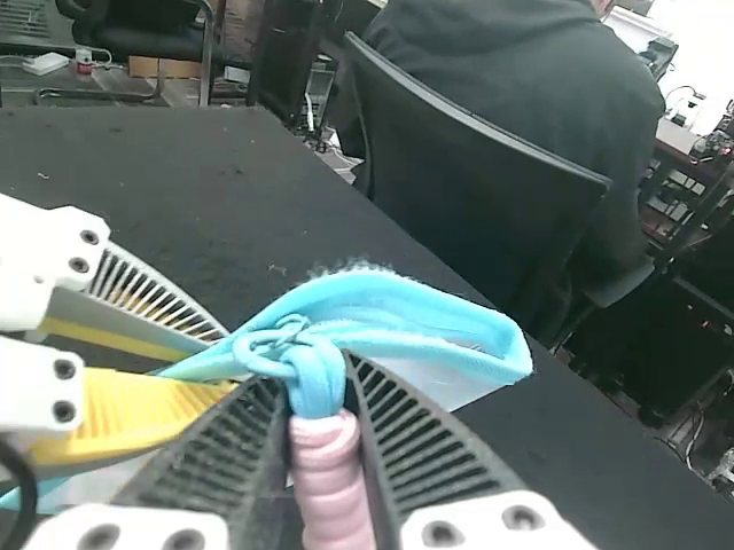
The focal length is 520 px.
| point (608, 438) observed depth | 44.9 centimetres |
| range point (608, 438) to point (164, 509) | 45.7 centimetres |
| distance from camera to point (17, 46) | 190.8 centimetres |
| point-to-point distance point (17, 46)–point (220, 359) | 229.2 centimetres |
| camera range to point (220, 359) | 16.1 centimetres |
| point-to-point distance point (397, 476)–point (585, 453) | 40.1 centimetres |
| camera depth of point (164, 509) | 7.9 centimetres |
